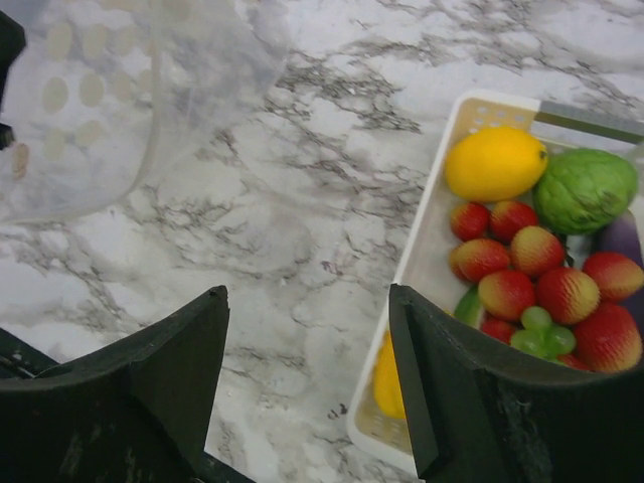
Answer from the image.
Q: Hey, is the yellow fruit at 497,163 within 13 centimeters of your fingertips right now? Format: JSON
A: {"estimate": false}
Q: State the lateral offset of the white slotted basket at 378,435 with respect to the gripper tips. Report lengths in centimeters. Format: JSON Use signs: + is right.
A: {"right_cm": 4.4}
